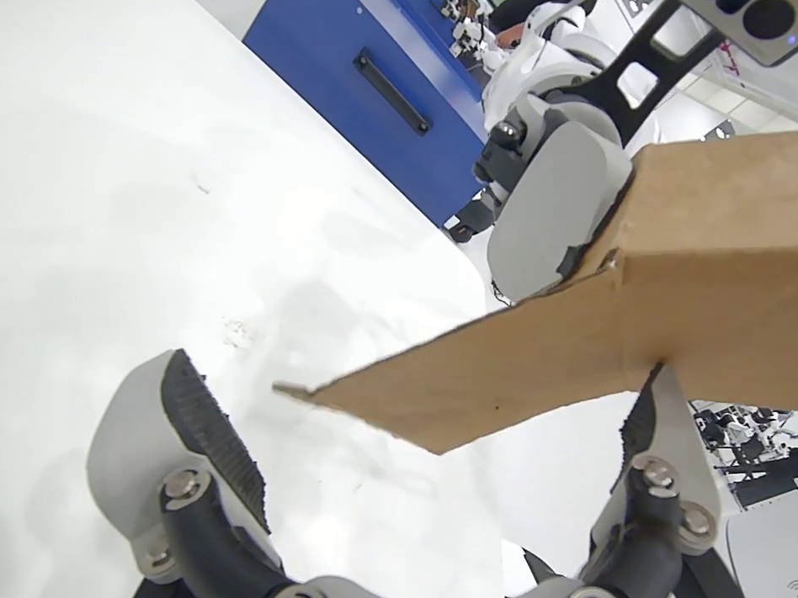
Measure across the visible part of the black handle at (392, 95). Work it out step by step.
True size ≈ 13.9 cm
Endpoints: (357, 54), (425, 133)
Size in pixels = √((425 − 357)² + (133 − 54)²) = 104 px
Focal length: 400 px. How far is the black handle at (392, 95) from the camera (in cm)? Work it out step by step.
Distance = focal length × true size ÷ size in pixels = 400 × 13.9 ÷ 104 = 53.5 cm
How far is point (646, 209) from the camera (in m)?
0.10
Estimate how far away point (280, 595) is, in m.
0.06
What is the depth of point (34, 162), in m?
0.22
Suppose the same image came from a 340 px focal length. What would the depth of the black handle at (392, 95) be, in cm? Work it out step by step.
Distance = focal length × true size ÷ size in pixels = 340 × 13.9 ÷ 104 = 45.4 cm
